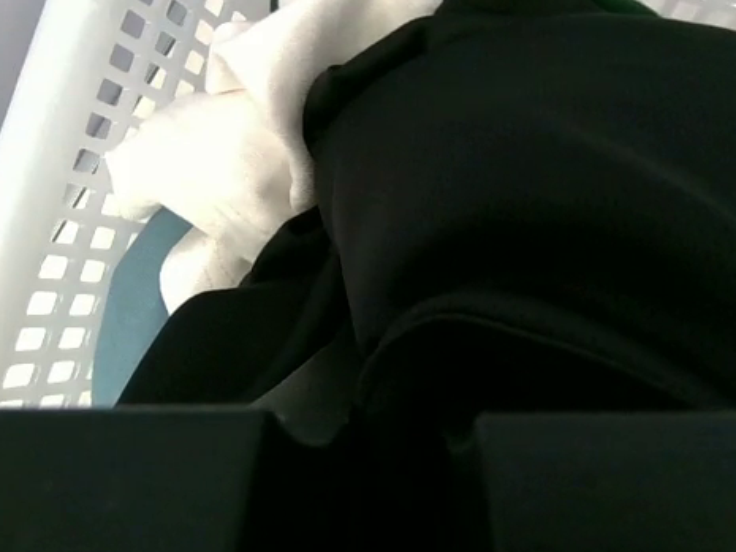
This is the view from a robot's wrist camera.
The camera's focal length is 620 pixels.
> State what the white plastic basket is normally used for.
It is normally used for holding or carrying laundry.
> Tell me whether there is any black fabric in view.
Yes, there is black fabric in view.
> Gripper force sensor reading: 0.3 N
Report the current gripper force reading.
The gripper force reading is 0.3 N.
> tcp to the white basket seen at <53, 143> along the approach axis, how far
4.1 centimetres.
> In this image, how far are the gripper's fingertips from the spot seen at <614, 206>?
8.2 centimetres.
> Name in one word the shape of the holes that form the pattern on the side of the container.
Square
